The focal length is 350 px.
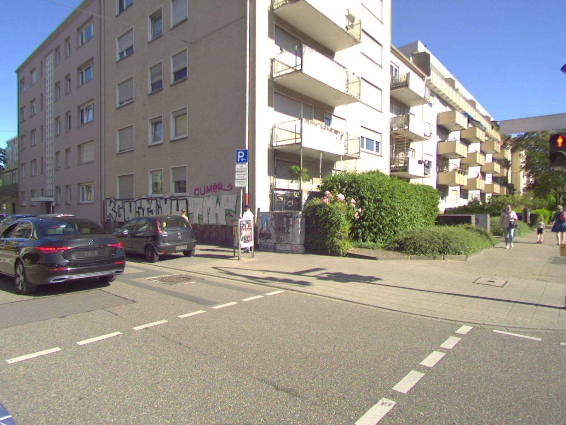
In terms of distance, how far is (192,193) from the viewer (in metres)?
16.3

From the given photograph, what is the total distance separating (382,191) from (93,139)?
19.6 metres

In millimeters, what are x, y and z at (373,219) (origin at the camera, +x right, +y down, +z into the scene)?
(3113, 244, 12562)

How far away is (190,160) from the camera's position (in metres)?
16.4

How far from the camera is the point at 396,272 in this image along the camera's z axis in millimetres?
8993

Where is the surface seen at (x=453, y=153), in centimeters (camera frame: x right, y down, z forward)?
(1575, -529, 3417)

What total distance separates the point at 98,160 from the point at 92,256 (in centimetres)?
1883

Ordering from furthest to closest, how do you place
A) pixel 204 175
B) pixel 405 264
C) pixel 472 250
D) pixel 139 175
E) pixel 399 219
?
pixel 139 175, pixel 204 175, pixel 399 219, pixel 472 250, pixel 405 264

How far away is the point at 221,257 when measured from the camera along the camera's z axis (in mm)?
11687

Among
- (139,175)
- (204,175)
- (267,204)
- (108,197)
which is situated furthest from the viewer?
(108,197)

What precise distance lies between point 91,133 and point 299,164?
623 inches

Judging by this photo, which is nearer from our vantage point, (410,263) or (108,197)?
(410,263)

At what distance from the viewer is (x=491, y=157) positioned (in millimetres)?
55077

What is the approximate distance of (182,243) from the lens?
11.1 m

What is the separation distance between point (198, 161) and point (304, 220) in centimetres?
644

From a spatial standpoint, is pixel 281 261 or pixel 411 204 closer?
pixel 281 261

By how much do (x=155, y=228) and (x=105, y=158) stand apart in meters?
14.2

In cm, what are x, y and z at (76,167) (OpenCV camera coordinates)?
(-1515, -321, 2479)

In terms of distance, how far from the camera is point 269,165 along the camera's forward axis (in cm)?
1451

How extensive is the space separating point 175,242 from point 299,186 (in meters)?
7.17

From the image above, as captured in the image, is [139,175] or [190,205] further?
[139,175]

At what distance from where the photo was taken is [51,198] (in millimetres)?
28126

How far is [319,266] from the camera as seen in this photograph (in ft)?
32.3
